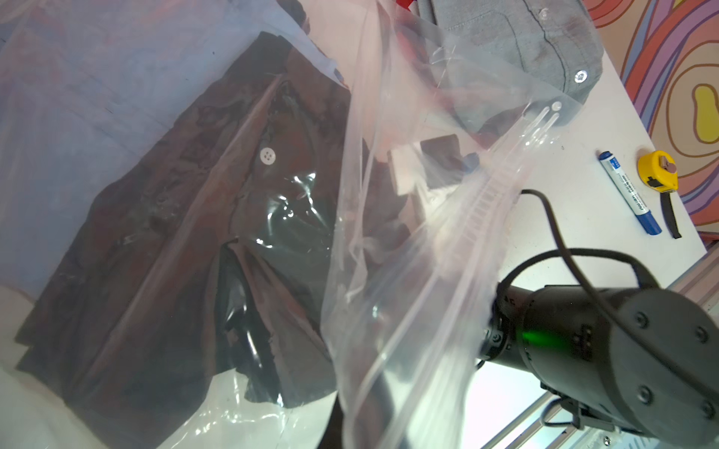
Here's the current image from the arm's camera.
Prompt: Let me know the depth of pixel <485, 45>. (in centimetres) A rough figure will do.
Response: Its depth is about 35 centimetres.

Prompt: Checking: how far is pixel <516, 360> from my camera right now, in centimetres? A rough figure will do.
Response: Roughly 18 centimetres.

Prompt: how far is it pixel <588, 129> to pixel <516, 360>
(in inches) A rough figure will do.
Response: Roughly 17 inches in a straight line.

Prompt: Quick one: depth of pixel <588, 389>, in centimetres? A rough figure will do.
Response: I'd estimate 12 centimetres.

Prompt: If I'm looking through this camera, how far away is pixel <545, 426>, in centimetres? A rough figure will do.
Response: About 30 centimetres.

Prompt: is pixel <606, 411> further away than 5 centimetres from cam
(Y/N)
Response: Y

